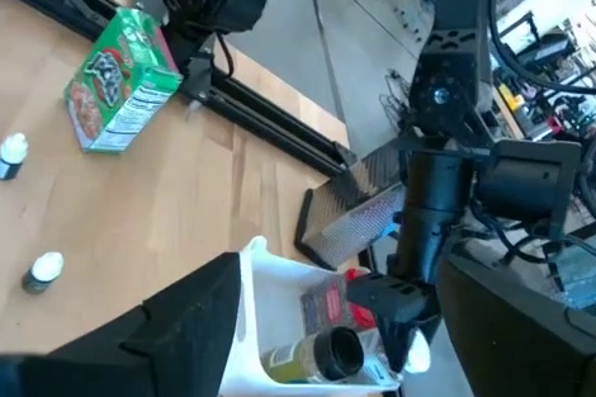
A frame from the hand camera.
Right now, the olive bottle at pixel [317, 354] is 10.9 inches from the gripper tips.
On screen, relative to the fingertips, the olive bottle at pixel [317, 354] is lower.
